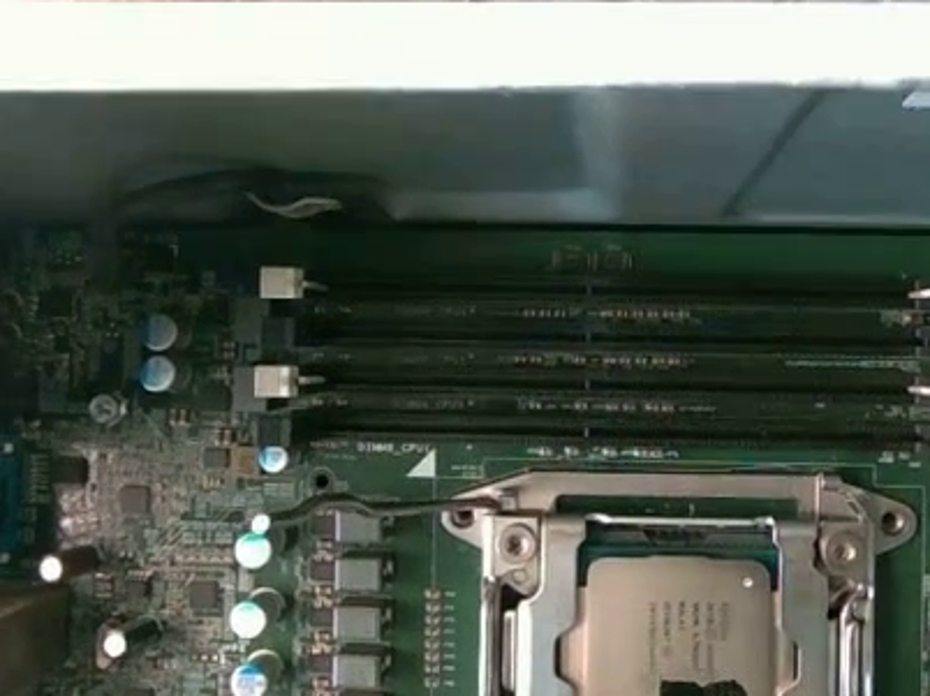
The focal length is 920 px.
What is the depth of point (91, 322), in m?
0.205
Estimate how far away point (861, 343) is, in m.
0.196
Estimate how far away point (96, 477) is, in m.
0.205
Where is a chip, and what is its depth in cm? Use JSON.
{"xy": [692, 620], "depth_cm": 19.0}
